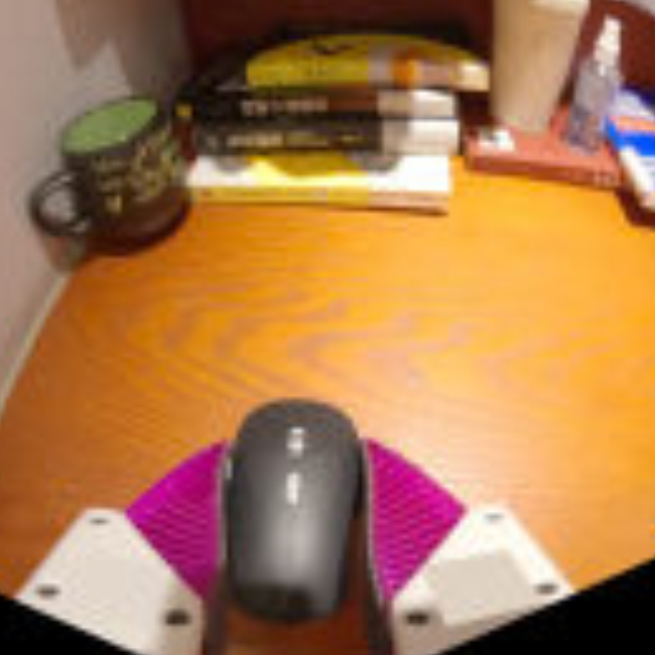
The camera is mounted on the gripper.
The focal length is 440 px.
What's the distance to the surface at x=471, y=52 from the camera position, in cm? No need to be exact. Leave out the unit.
32
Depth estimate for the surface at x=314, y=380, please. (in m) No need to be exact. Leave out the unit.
0.26
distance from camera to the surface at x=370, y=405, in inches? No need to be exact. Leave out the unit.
10
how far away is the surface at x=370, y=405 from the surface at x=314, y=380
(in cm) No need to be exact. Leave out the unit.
4
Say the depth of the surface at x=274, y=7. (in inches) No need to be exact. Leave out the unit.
15
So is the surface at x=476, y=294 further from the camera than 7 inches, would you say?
yep
